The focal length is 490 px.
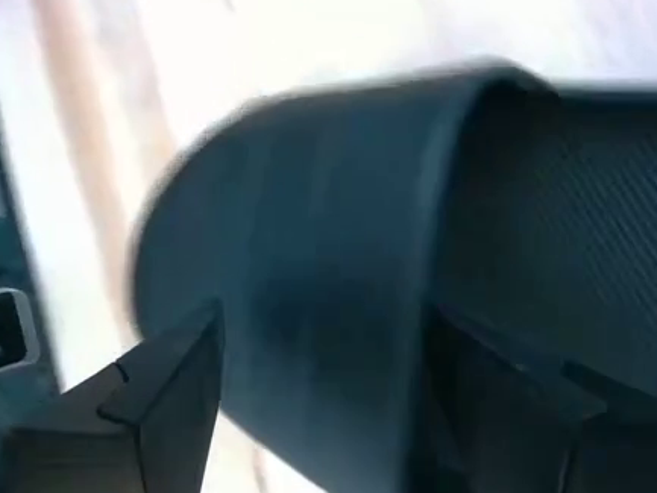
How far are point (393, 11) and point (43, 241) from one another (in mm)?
230

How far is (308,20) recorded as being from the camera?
0.543 feet

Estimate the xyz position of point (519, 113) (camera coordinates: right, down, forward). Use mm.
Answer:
(44, -31, 118)

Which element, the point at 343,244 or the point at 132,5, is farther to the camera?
the point at 132,5

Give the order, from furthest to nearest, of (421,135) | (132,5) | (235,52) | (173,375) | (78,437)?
1. (132,5)
2. (235,52)
3. (421,135)
4. (173,375)
5. (78,437)

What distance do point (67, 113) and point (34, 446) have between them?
0.255 meters

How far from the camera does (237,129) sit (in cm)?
13.2

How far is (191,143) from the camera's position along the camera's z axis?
0.201 meters

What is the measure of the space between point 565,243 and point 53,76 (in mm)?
261

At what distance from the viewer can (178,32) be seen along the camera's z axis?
0.655ft

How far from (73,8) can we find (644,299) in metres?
0.270

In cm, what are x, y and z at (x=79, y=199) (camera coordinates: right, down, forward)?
(-13.0, -2.5, 24.8)

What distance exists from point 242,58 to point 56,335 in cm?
19.5

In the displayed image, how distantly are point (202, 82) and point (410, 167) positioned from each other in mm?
132

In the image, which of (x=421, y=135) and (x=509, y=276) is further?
(x=509, y=276)

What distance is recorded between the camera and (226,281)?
0.129m

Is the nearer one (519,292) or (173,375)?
(173,375)

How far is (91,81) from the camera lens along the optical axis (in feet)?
0.773

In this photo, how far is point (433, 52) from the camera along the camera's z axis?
14.4 cm

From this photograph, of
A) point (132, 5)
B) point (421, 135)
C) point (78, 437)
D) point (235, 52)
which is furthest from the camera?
point (132, 5)

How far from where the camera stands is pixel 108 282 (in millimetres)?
240

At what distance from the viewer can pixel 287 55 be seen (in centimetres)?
17.1

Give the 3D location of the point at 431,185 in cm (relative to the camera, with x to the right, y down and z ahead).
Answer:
(1.8, -1.1, 9.1)
